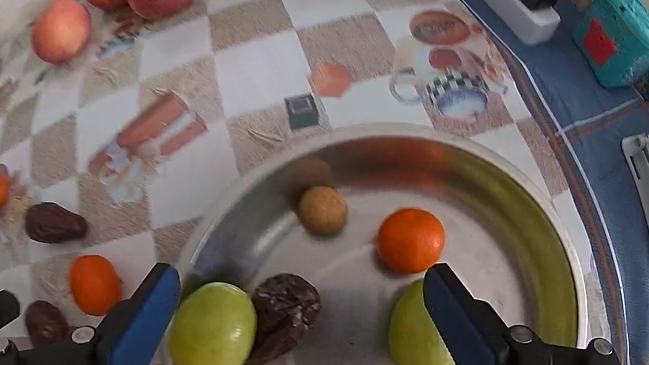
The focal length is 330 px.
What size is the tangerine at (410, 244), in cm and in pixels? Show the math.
Actual size ≈ 3.5 cm
Opposite edges: (410, 207), (410, 274)
Size in pixels = 274 - 207 = 67 px
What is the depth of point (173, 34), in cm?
25.8
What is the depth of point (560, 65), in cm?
21.9
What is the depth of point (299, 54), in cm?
23.0
